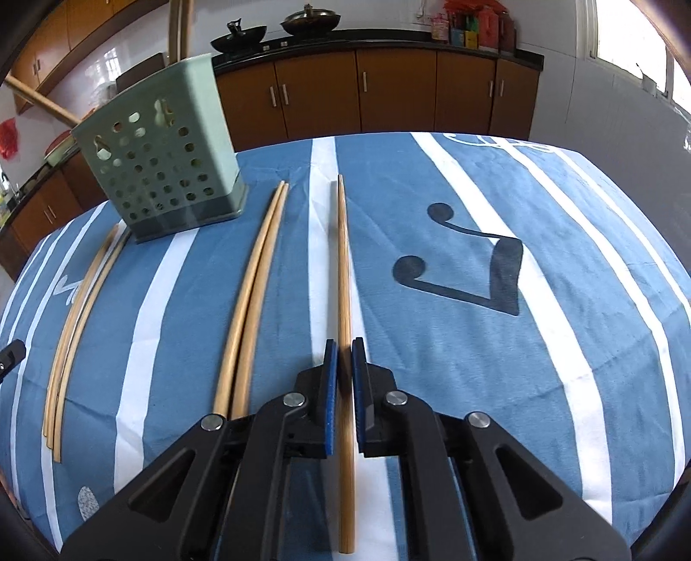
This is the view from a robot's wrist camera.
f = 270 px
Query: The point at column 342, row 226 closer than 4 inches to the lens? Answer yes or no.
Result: No.
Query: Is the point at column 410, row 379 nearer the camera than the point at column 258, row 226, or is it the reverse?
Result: point at column 410, row 379
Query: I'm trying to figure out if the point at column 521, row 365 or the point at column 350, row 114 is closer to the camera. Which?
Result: point at column 521, row 365
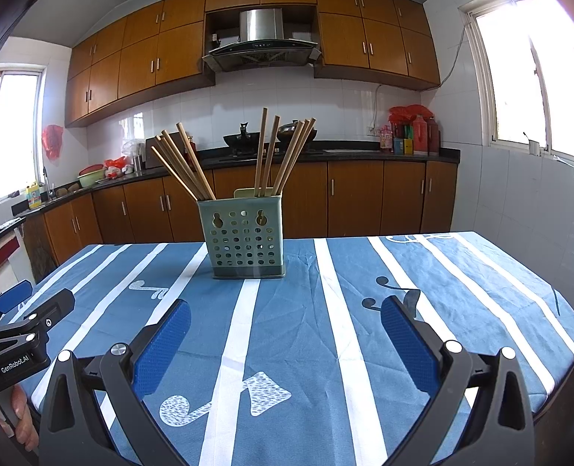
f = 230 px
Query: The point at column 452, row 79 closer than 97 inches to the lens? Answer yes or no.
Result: Yes.
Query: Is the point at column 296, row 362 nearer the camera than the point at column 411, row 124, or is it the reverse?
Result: point at column 296, row 362
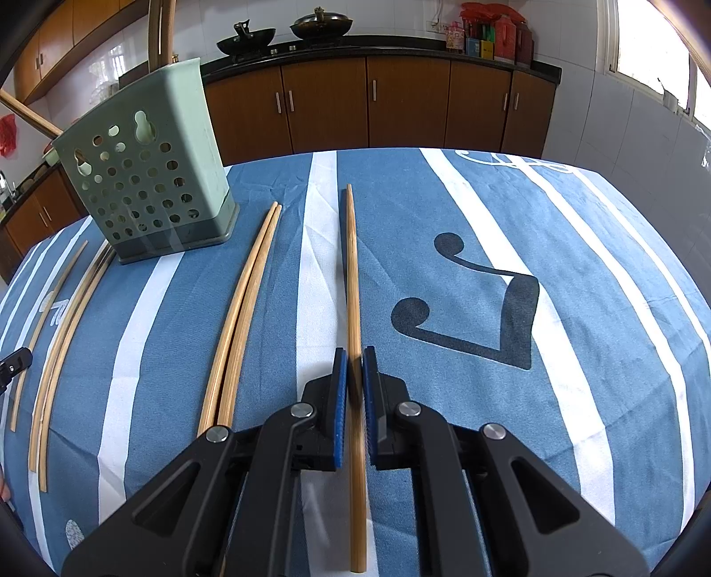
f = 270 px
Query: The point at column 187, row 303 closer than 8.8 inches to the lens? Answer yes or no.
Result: Yes.
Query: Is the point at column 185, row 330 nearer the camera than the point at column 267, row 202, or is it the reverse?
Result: point at column 185, row 330
